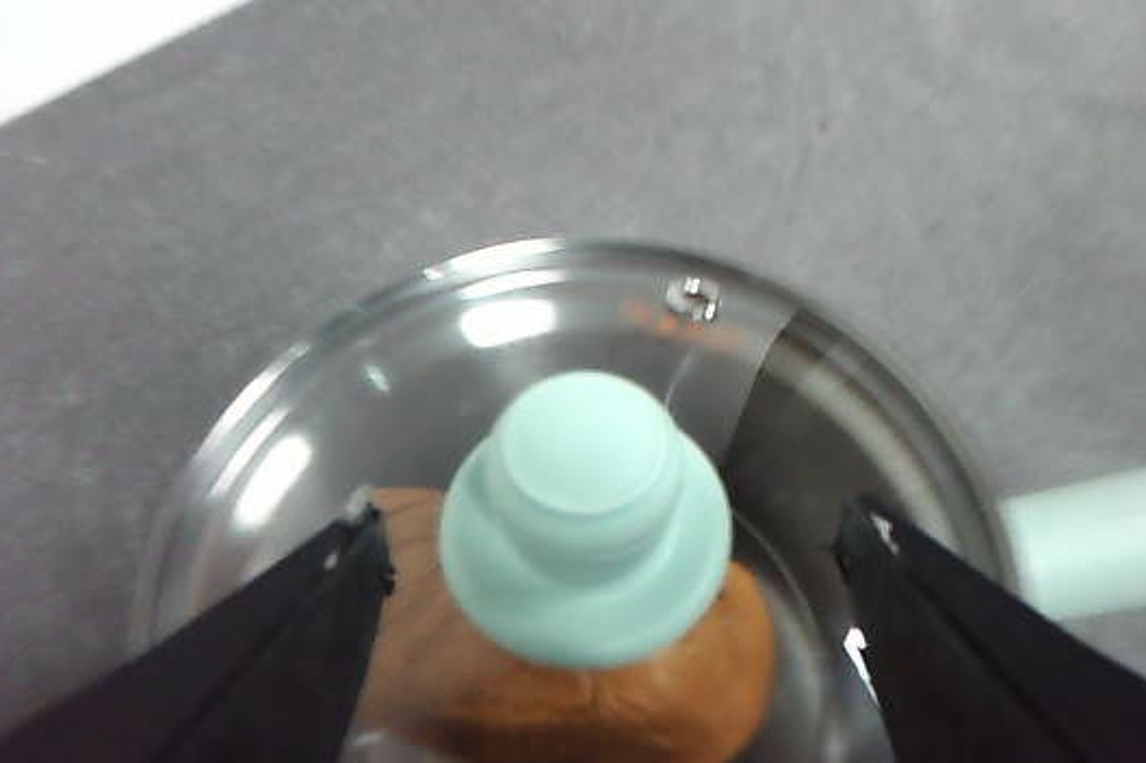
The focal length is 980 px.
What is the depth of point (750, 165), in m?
0.459
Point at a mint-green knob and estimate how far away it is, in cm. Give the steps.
Position in the image: (588, 512)
Edge pixels: (484, 631), (681, 434)
Span in the image = sqrt((681 - 484)**2 + (631 - 434)**2) = 279 px
Physical span ~ 4.5 cm
Distance = focal length * physical span / span in the image = 980 * 4.5 / 279 = 15.8 cm
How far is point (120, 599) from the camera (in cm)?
32.4
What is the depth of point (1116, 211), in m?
0.441
